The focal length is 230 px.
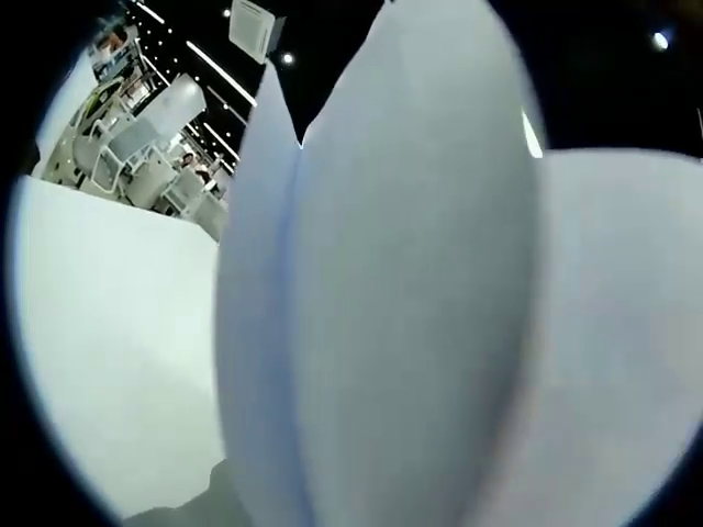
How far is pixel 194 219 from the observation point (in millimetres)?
1608

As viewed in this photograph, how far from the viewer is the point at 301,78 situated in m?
2.457
